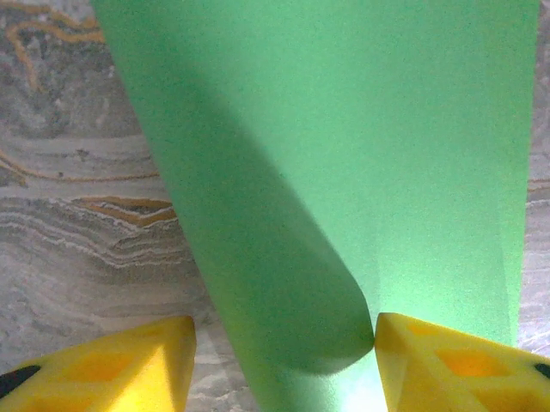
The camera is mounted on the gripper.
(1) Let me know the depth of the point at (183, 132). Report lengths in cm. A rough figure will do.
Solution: 7 cm.
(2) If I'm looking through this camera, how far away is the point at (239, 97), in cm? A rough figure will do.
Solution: 7 cm.
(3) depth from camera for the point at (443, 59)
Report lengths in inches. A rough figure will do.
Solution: 3 in.
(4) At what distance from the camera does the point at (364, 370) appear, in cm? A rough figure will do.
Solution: 10 cm.
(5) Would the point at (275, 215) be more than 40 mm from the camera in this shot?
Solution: Yes.
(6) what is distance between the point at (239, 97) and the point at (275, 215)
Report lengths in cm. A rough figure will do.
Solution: 3 cm.
